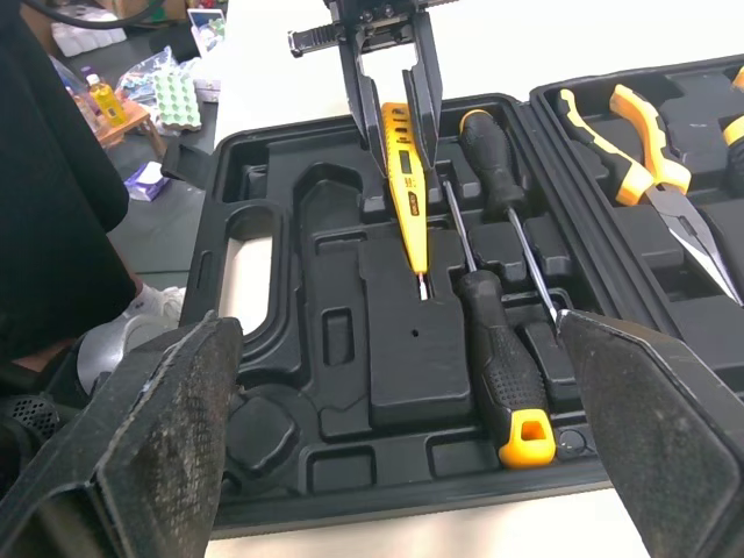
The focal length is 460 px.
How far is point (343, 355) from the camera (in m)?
0.205
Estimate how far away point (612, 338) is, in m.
0.080
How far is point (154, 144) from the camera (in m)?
1.437
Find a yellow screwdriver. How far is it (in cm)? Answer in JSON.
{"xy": [407, 177], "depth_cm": 23.8}
